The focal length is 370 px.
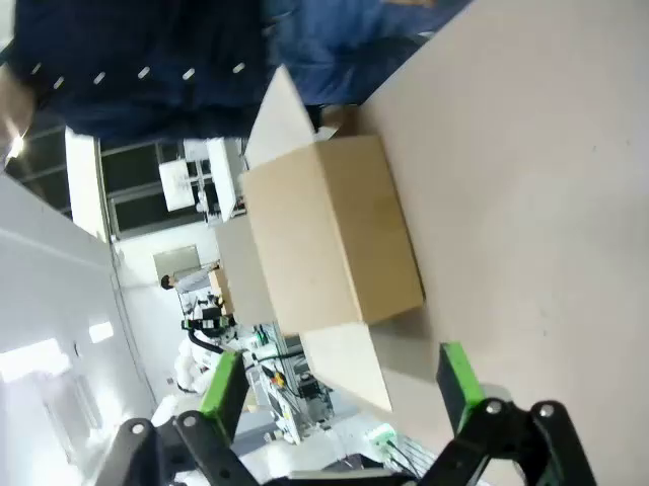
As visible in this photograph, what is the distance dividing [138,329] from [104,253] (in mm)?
1114

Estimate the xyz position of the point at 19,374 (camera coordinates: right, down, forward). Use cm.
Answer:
(-198.8, 80.6, 169.8)

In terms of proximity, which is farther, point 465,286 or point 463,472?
point 465,286

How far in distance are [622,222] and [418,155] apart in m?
0.265

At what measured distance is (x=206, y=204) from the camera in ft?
13.936

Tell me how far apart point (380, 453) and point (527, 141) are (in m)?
0.989

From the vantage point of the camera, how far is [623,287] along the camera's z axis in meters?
0.224

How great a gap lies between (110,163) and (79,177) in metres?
0.555

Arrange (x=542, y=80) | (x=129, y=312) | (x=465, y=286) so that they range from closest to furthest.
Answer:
(x=542, y=80)
(x=465, y=286)
(x=129, y=312)

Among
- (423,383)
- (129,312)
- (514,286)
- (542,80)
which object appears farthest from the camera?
(129,312)

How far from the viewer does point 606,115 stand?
0.207 m

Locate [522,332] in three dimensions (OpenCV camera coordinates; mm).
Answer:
(206, 86, 340)

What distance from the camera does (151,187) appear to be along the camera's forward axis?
181.20 inches

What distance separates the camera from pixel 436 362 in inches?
19.80

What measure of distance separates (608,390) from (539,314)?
0.346ft

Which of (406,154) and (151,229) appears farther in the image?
(151,229)

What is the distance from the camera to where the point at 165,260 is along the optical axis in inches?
182.49

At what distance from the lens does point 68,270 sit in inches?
117.67

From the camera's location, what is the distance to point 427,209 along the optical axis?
0.447 meters

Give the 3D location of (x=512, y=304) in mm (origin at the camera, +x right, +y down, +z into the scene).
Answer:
(196, 56, 347)

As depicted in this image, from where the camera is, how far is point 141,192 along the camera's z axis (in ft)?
14.934

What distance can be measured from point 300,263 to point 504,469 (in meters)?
0.415

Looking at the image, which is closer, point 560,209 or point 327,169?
point 560,209
